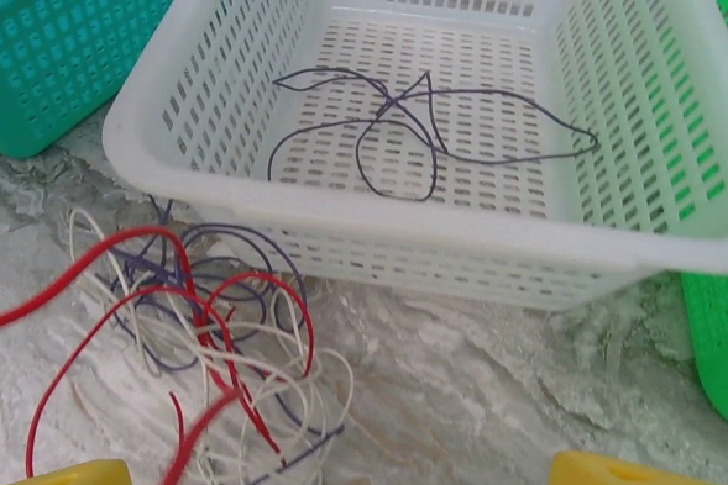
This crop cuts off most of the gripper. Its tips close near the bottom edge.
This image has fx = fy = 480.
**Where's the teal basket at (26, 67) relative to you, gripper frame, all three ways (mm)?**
176 mm left / 74 mm up / 234 mm forward

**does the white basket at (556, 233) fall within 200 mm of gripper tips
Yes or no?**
yes

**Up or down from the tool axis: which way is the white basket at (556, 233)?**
up

